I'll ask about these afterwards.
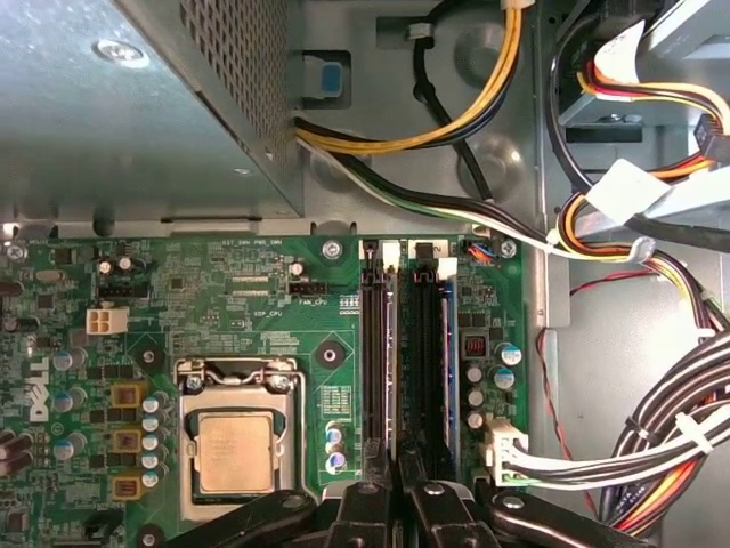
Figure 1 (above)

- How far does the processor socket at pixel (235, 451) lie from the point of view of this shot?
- Estimated at 18.1cm.
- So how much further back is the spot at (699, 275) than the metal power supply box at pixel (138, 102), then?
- My estimate is 12.8cm.
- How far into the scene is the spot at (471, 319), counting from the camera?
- 18.8cm, roughly.
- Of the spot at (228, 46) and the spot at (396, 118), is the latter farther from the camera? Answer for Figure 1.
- Yes
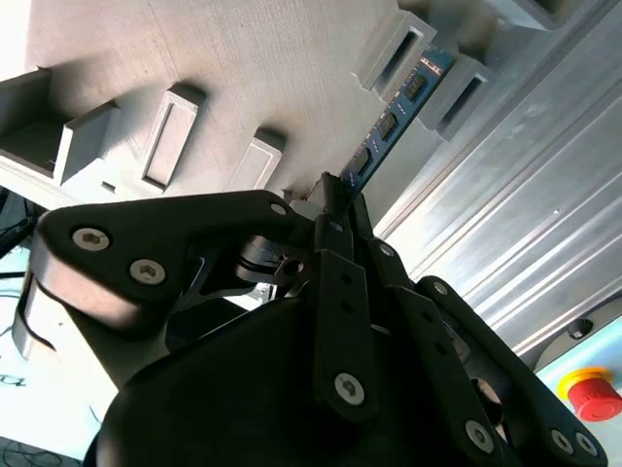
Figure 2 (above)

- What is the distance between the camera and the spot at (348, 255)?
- I'd estimate 11.4cm.
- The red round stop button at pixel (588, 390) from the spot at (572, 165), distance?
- roughly 14.5cm
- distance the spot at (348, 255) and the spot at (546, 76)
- Straight line: 15.8cm.
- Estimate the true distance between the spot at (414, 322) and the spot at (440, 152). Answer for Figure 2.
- Roughly 14.7cm.
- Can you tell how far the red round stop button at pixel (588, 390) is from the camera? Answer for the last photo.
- It's roughly 24.5cm from the lens.
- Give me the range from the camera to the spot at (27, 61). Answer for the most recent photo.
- That's 19.0cm.
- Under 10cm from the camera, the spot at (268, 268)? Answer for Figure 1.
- No
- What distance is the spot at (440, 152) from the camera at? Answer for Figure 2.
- I'd estimate 21.4cm.
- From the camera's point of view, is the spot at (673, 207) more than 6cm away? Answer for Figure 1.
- Yes
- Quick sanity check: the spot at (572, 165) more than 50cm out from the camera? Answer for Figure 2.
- No
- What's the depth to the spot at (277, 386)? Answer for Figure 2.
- 6.9cm.
